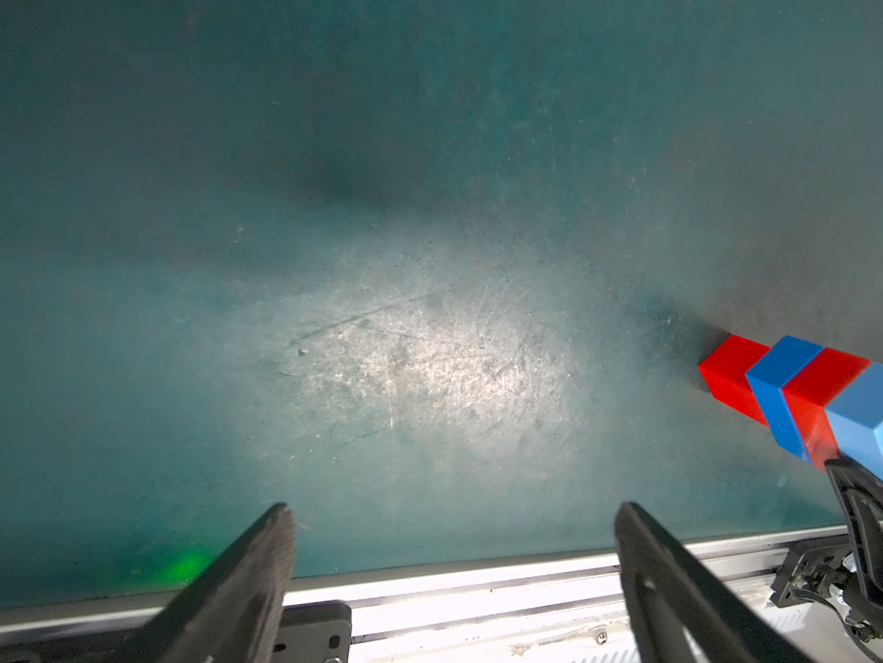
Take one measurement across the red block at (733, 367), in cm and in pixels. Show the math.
Physical span ≈ 4.3 cm
Endpoints: (732, 407), (735, 335)
Span in the image = √((735 - 732)² + (407 - 335)²) = 72 px
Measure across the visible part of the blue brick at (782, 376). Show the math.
Physical span ≈ 5.5 cm
Endpoints: (775, 439), (787, 336)
Span in the image = √((787 - 775)² + (439 - 336)²) = 104 px
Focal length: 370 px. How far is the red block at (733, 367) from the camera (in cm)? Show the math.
Distance from the camera = focal length · physical span / span in the image = 370 · 4.3 / 72 = 22.1 cm
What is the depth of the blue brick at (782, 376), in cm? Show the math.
Distance from the camera = focal length · physical span / span in the image = 370 · 5.5 / 104 = 19.6 cm
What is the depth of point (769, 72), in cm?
19.3
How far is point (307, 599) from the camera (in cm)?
21.2
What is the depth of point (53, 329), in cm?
14.4
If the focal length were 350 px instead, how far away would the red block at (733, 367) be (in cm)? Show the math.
Distance from the camera = focal length · physical span / span in the image = 350 · 4.3 / 72 = 20.9 cm
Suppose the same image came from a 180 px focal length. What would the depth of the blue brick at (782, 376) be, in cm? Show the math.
Distance from the camera = focal length · physical span / span in the image = 180 · 5.5 / 104 = 9.5 cm
